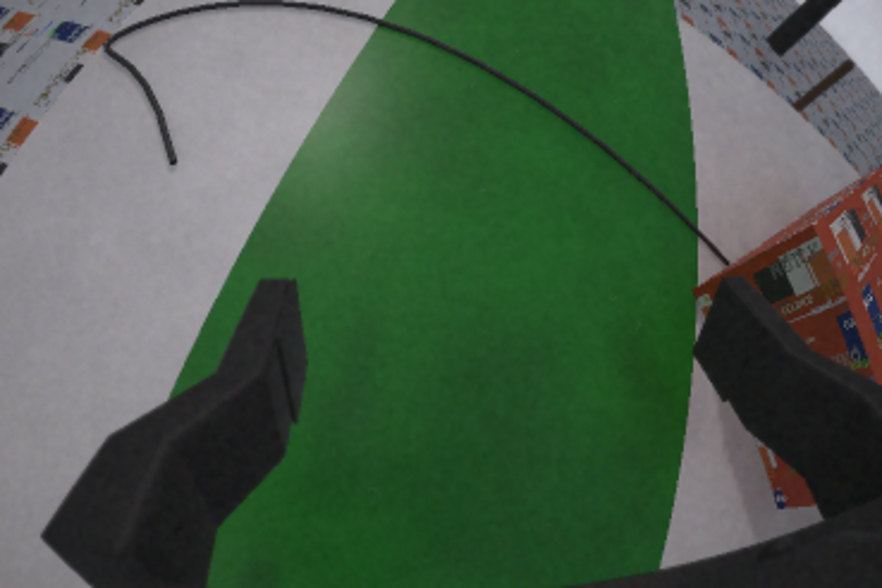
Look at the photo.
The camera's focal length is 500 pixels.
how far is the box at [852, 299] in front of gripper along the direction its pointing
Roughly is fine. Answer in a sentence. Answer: The approach depth from the fingertips to the box at [852, 299] is about 36 millimetres.
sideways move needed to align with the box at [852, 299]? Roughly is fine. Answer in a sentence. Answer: In the left-right direction, the box at [852, 299] is displaced from the claw by 167 millimetres to the right.
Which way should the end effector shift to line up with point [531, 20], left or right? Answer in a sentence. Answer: With respect to the fingers, point [531, 20] is located on the right.
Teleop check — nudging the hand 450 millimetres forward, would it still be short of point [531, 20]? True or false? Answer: False.
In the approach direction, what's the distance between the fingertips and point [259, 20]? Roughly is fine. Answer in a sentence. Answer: The forward offset of point [259, 20] from the gripper's fingertips along the gripper's pointing direction is 170 millimetres.
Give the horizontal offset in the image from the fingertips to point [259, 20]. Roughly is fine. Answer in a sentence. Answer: In the left-right direction, point [259, 20] is displaced from the claw by 94 millimetres to the left.
